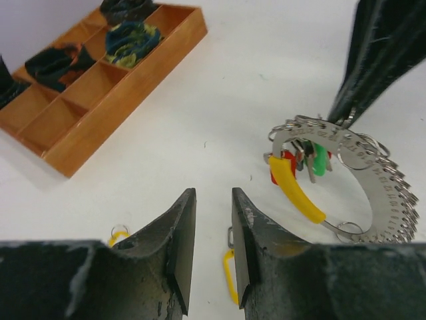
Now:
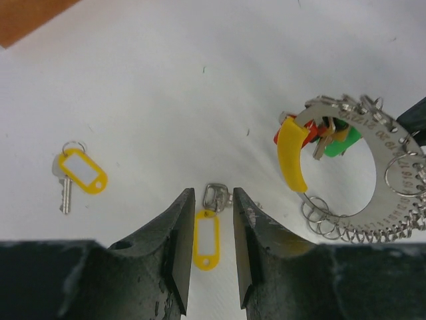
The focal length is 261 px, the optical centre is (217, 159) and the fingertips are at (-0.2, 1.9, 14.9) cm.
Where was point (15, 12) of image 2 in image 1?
[73, 152]
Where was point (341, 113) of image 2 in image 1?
[291, 132]
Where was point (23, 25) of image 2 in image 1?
[79, 159]
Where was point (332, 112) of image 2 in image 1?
[286, 135]
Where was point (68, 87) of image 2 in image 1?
[111, 188]
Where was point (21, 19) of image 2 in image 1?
[78, 155]
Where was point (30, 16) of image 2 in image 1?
[83, 151]
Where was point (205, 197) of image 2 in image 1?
[229, 239]
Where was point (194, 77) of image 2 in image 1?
[198, 152]
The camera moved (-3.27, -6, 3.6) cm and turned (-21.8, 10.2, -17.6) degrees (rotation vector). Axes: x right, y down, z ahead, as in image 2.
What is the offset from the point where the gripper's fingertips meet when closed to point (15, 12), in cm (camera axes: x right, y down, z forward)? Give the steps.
In image 1: (73, 152)
Lens distortion: small
Without the rotation = (73, 152) rotated by (21.8, -10.2, 17.6) degrees = (9, -28)
Parallax in y = -28 - 12 = -40 px
Pixels from centre = -28 - 159 = -187 px
Depth = (focal length * move down - pixels from centre * move ahead) / parallax = (261 * (-6) - (-187) * 3.6) / (-40) = (-1566 - (-673.2)) / (-40) = -892.8 / (-40) = 22.3 cm
Right of the camera: about -17.4 cm
Down from the camera: about -12.7 cm
Offset = (right, down, depth) - fingertips = (-17.4, -12.7, 22.3) - (-0.2, 1.9, 14.9) = (-17.2, -14.6, 7.4) cm
Is that point where the fingertips would close? no
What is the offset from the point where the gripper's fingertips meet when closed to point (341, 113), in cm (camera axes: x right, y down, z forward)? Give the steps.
In image 1: (291, 132)
Lens distortion: small
Without the rotation = (291, 132) rotated by (21.8, -10.2, 17.6) degrees = (269, 46)
Parallax in x = 269 - 341 = -72 px
Pixels from centre = 269 - 217 = 52 px
Depth = (focal length * move right - pixels from centre * move ahead) / parallax = (261 * (-3.27) - 52 * 3.6) / (-72) = (-853.47 - 187.2) / (-72) = -1040.67 / (-72) = 14.5 cm
Right of the camera = (x - centre x) * depth / focal length = (341 - 217) * 14.5 / 261 = 6.9 cm
Down from the camera = (y - centre y) * depth / focal length = (113 - 159) * 14.5 / 261 = -2.6 cm
Offset = (right, down, depth) - fingertips = (6.9, -2.6, 14.5) - (-0.2, 1.9, 14.9) = (7.1, -4.5, -0.4) cm
Is that point where the fingertips would close? no
